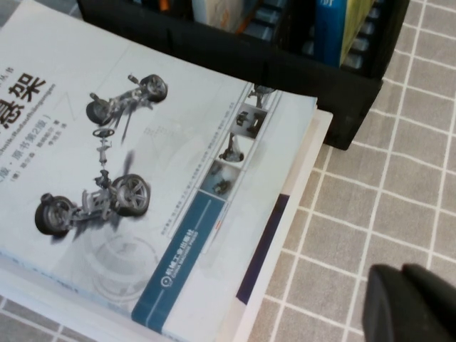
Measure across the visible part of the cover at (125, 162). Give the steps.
Actual size ≈ 19.6 cm
Edge pixels: (80, 293), (163, 54)
Apparent size = √((163 - 80)² + (293 - 54)²) = 253 px
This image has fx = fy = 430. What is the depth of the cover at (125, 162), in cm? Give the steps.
Distance = focal length × actual size / apparent size = 430 × 19.6 / 253 = 33.3 cm
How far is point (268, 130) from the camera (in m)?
0.321
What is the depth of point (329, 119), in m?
0.348
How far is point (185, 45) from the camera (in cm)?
34.9
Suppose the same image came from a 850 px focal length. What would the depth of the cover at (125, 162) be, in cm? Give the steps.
Distance = focal length × actual size / apparent size = 850 × 19.6 / 253 = 65.8 cm
